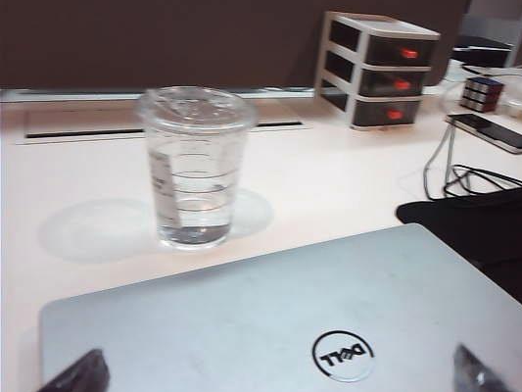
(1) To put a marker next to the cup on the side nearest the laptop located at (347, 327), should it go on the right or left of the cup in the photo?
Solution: Right
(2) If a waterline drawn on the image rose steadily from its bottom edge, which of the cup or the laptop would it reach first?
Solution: The laptop
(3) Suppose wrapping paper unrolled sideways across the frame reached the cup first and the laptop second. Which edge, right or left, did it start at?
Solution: Left
